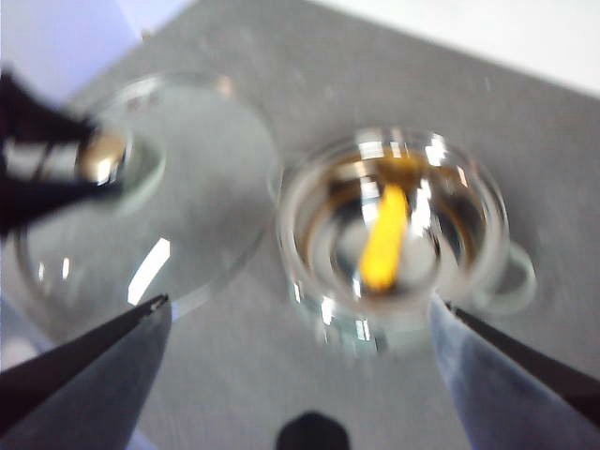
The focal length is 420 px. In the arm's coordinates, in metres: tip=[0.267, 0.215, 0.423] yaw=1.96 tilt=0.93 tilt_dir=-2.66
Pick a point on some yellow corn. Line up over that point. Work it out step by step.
Yellow corn: at (384, 239)
Spot straight below the gripper: (344, 444)
Gap right in the image ≈ 0.056 m
Gap up in the image ≈ 0.205 m
Image right, in the arm's axes = (cos(yaw), sin(yaw)) = (cos(1.96), sin(1.96)) = (-0.379, 0.925)
Image up, in the arm's axes = (-sin(yaw), cos(yaw)) = (-0.925, -0.379)
Move = gap right × image right + gap up × image up = 0.056 × (-0.379, 0.925) + 0.205 × (-0.925, -0.379) = (-0.211, -0.026) m
Goal = tip + move = (0.267, 0.215) + (-0.211, -0.026) = (0.056, 0.189) m
Distance to move = √((-0.211)² + (-0.026)²) = 0.213 m
Lined up to begin with (within 0.02 m)? 0.213 ≥ 0.02, so no
